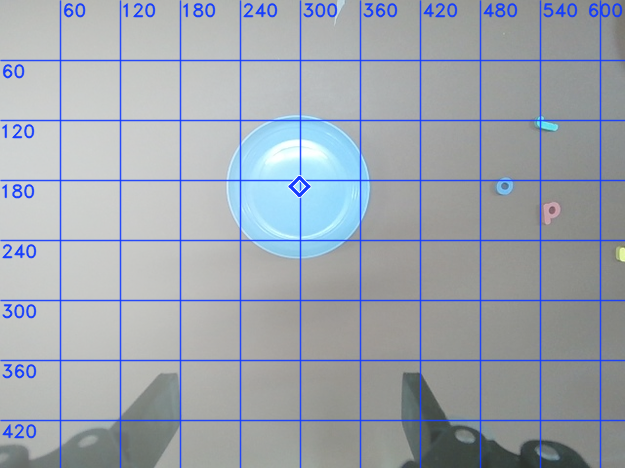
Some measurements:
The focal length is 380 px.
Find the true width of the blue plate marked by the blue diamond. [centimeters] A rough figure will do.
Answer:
20
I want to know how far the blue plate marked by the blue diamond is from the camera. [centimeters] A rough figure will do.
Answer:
54
